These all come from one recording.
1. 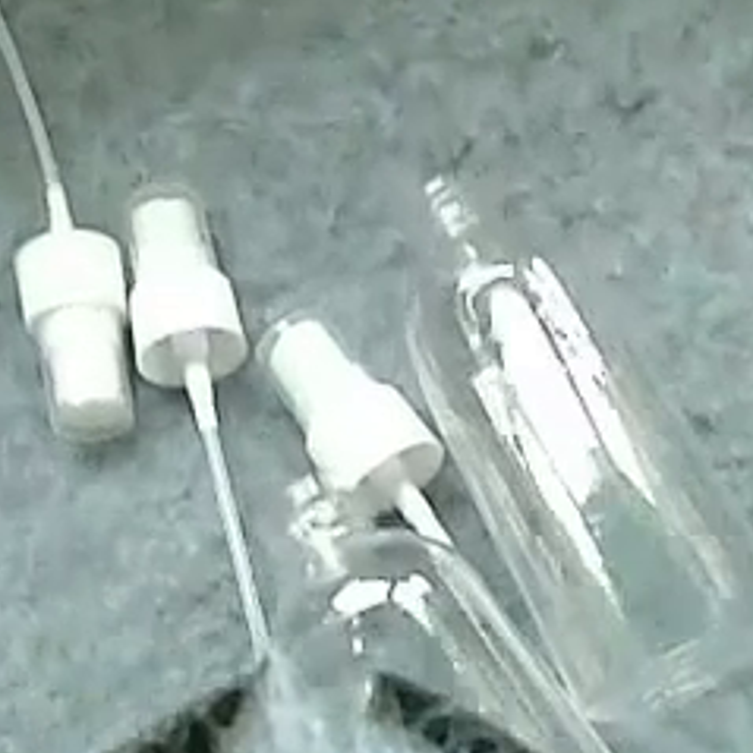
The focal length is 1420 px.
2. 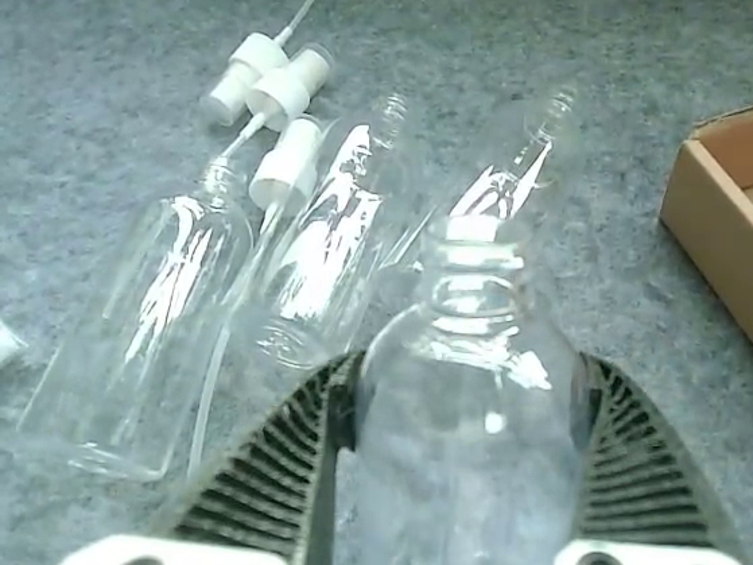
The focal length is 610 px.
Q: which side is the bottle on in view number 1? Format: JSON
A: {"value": "right"}
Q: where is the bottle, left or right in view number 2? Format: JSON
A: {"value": "left"}
